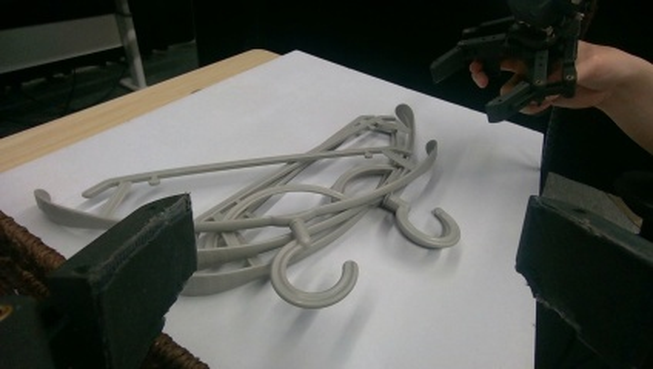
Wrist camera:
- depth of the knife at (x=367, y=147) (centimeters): Can't see any knife
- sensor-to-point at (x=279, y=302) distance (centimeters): 27
